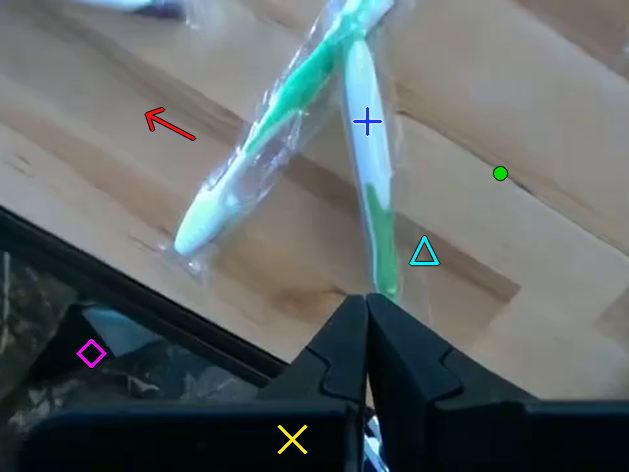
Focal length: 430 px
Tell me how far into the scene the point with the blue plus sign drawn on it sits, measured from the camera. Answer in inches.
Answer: approx. 6.1 inches
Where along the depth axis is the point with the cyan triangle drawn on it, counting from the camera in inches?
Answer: approx. 7.1 inches
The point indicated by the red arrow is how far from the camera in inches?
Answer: approx. 7.0 inches
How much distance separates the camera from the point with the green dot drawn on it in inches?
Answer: approx. 6.5 inches
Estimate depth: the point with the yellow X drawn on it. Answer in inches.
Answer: approx. 1.4 inches
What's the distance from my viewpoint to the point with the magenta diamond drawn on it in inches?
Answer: approx. 23.5 inches
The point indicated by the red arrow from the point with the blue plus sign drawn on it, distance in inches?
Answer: approx. 3.6 inches
